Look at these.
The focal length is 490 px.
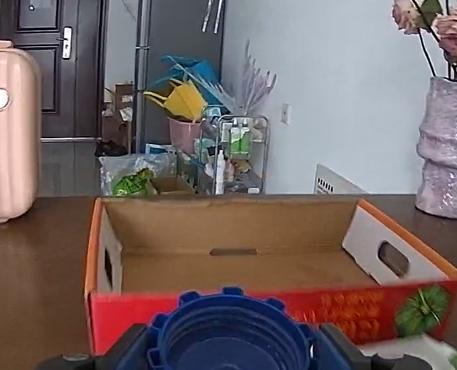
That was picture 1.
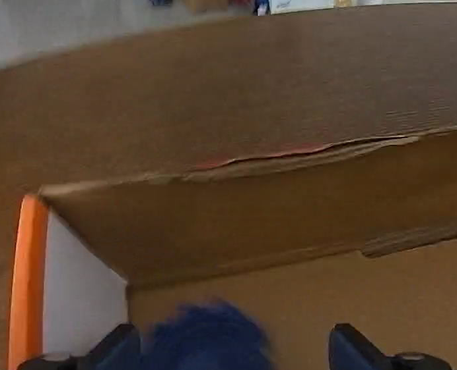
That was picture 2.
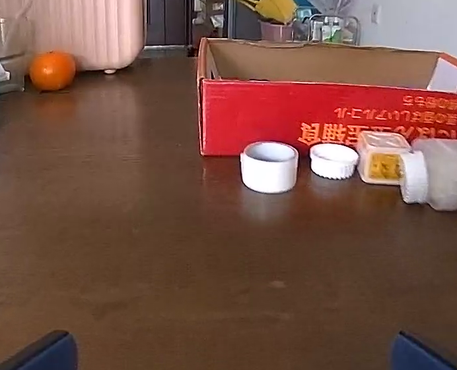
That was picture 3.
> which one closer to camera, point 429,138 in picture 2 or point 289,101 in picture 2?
Point 429,138 in picture 2 is in front.
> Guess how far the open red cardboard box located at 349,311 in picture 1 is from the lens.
The open red cardboard box located at 349,311 in picture 1 sits about 0.39 meters away.
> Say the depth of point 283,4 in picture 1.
Estimated at 2.17 meters.
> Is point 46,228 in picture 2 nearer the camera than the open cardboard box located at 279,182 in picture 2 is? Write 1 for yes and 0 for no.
1
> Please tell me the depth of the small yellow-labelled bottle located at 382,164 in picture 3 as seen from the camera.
The depth is 0.39 meters.
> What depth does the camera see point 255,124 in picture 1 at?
2.33 meters, roughly.
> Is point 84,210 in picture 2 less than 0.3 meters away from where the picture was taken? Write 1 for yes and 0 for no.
1
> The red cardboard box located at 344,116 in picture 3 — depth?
Estimated at 0.42 meters.
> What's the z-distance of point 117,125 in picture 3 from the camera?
Its depth is about 0.51 meters.
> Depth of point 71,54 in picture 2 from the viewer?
About 0.37 meters.
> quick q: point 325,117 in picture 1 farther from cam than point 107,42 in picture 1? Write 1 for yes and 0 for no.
0
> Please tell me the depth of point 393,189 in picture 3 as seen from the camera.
The depth is 0.39 meters.
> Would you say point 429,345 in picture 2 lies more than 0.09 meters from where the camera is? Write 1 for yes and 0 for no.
1
